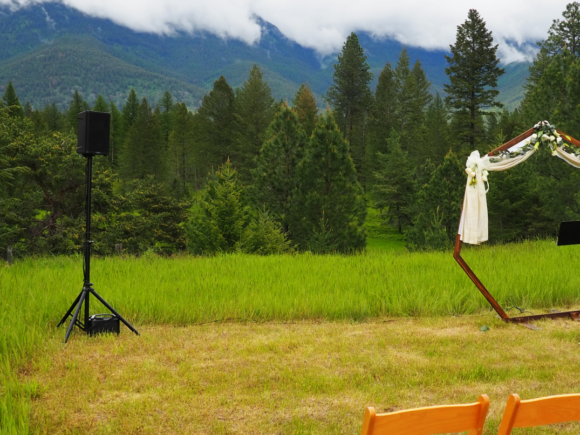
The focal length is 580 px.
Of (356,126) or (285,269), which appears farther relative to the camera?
(356,126)

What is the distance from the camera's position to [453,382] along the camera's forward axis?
5.16 meters

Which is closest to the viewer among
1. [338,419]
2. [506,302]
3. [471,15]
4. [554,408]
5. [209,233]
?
[554,408]

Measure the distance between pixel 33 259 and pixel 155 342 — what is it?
804cm

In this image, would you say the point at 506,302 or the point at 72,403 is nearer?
the point at 72,403

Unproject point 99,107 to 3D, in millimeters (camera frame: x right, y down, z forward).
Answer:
(-18002, -10567, 58641)

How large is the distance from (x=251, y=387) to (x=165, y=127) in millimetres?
64091

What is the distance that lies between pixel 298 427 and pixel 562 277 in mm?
6692

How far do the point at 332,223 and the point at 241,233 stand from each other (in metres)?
3.57

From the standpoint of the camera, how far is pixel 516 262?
10.6 metres

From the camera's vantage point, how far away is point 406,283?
30.0 feet

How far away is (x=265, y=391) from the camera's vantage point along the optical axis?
5.09m

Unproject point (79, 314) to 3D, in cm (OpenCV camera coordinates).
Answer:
(-256, 120, 757)

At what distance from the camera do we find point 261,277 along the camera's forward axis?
392 inches

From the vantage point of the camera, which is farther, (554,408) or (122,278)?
(122,278)

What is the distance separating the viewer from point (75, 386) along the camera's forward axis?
527 cm

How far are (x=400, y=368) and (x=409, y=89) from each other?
47376 millimetres

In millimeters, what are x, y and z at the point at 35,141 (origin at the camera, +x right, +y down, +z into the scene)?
(-10311, -3126, 25405)

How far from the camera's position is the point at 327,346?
654 centimetres

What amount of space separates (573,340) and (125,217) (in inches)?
864

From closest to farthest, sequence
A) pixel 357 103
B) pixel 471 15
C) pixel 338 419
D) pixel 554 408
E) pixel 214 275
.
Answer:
1. pixel 554 408
2. pixel 338 419
3. pixel 214 275
4. pixel 471 15
5. pixel 357 103

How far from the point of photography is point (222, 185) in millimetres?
23148

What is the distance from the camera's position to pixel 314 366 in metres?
5.76
